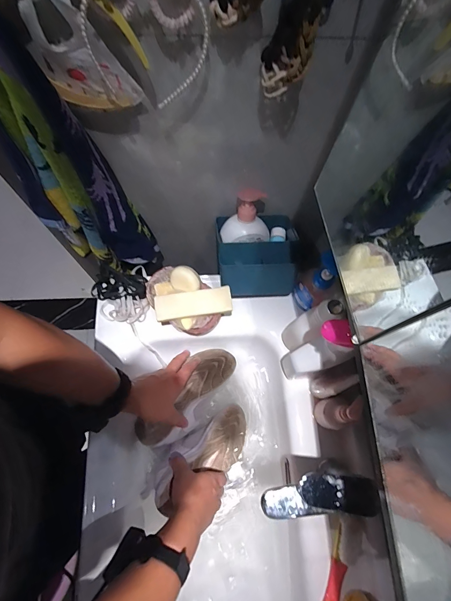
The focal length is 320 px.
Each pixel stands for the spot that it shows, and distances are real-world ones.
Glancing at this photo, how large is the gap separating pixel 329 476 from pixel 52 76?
626mm

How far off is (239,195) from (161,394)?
0.390m

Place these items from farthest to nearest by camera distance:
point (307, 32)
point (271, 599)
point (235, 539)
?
1. point (235, 539)
2. point (271, 599)
3. point (307, 32)

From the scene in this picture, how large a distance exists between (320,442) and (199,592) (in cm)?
36.8

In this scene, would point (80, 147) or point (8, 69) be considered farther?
point (80, 147)

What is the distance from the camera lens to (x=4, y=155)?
52.3cm

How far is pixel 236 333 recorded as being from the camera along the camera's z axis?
66.8 centimetres

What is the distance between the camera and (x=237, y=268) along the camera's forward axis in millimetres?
599

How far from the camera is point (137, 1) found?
32.5 centimetres

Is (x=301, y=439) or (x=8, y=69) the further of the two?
(x=301, y=439)

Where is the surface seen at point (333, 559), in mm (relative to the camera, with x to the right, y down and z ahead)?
(184, 441, 522)

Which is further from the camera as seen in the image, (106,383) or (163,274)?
(163,274)

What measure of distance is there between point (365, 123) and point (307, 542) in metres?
0.736

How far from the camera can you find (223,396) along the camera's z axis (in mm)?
701

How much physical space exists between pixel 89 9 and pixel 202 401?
1.993 ft

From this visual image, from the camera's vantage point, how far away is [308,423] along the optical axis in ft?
1.997

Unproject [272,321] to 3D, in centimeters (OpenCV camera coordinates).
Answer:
(9.8, 4.7, 65.8)

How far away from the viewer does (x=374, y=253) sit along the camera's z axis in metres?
0.683

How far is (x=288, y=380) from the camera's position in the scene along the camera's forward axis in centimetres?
64.1

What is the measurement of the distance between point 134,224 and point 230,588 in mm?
703

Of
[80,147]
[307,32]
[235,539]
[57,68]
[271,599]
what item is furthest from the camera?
[235,539]

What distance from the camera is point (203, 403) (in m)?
0.662

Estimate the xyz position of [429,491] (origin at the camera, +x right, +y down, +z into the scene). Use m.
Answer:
(0.324, 0.306, 0.491)
